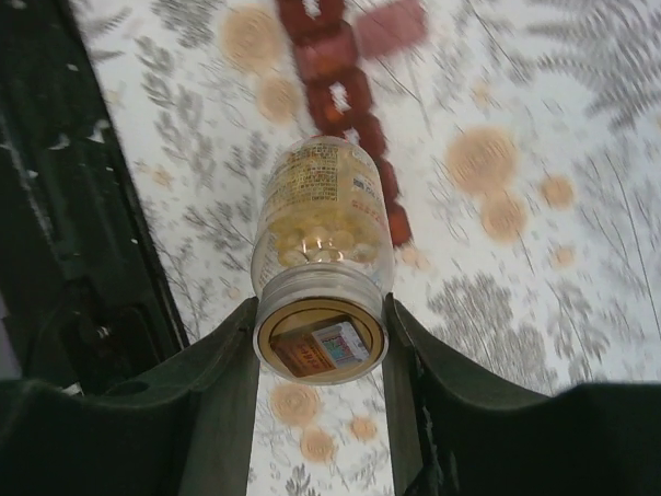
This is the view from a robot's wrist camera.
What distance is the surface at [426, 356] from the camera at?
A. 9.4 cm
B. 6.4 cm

A.

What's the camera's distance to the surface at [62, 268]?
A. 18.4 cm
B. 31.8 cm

B.

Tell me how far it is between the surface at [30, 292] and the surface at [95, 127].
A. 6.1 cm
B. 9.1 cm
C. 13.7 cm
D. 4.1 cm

C.

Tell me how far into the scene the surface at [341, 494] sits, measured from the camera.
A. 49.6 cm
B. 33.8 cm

B.

